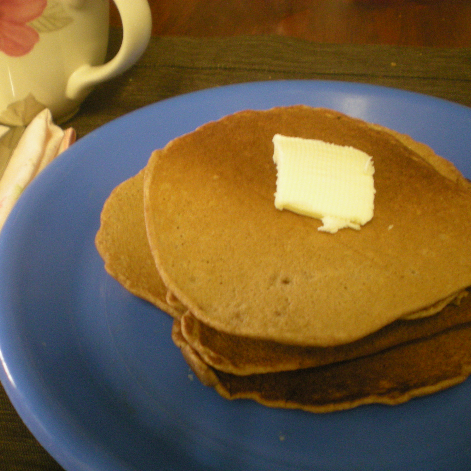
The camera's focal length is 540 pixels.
The pat of butter @ (324, 182) lies at roughly 0.192 meters from the camera.
Width-wise, the pat of butter @ (324, 182) comes in at 0.028 meters.
